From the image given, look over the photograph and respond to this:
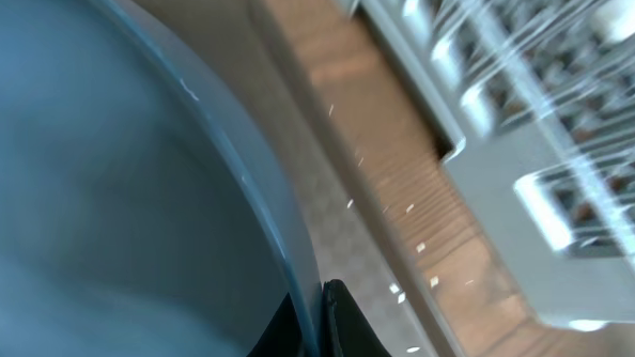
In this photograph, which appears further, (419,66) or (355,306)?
(419,66)

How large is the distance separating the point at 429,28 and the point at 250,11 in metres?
0.14

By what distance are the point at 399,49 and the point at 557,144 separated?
13.1 centimetres

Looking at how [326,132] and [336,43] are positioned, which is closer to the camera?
[326,132]

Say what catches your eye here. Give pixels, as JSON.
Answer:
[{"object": "bowl", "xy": [97, 174]}]

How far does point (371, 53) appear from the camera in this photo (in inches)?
11.90

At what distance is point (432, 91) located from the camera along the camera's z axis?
0.855 ft

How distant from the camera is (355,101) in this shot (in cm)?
29.1

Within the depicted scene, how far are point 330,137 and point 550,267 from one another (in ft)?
0.61

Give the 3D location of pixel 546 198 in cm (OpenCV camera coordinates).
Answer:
(15.3, 1.3, 23.2)

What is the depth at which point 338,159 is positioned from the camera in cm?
27.1

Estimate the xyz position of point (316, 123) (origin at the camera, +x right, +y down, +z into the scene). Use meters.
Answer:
(0.000, -0.043, 0.273)

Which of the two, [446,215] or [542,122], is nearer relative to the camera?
[542,122]

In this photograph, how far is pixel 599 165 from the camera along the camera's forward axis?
20.3 centimetres

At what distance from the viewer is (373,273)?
0.26 metres

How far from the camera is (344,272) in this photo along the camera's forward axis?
0.826 ft

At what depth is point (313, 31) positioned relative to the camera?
0.971ft

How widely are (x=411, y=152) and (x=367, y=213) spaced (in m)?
0.07
